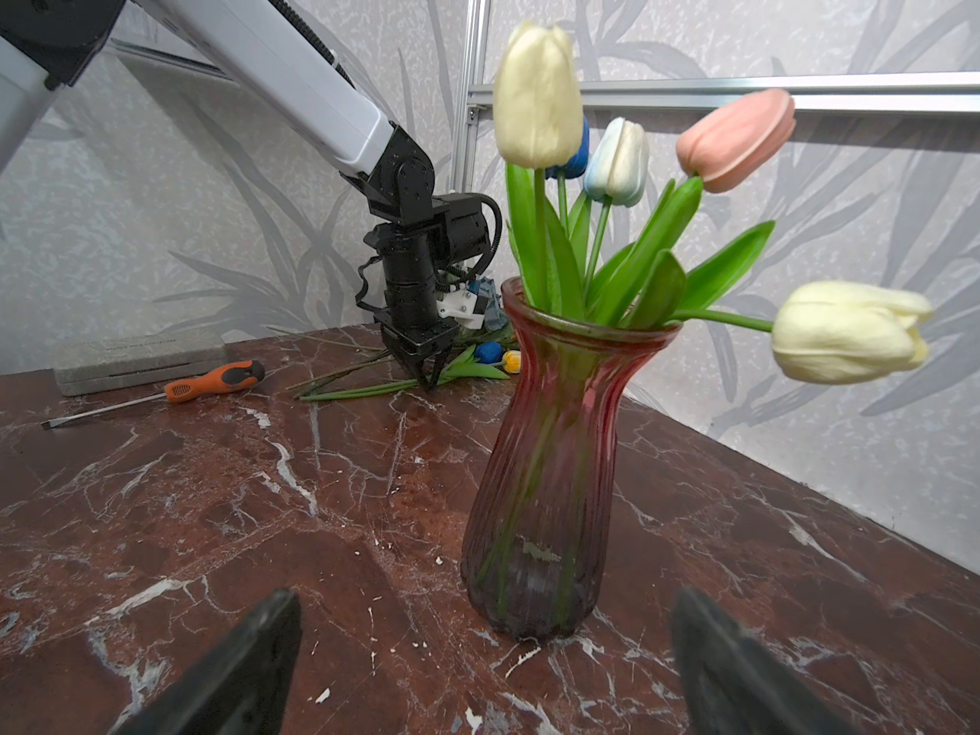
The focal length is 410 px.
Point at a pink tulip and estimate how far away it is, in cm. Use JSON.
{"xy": [735, 139], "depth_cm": 18.2}
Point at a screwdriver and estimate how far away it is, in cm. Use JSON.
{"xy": [236, 376], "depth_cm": 49.6}
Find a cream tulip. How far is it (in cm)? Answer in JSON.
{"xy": [845, 335], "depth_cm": 14.1}
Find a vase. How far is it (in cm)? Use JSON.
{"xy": [539, 522], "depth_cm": 24.7}
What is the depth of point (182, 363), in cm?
50.6
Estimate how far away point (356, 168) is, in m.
0.37
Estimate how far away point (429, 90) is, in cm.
77.1
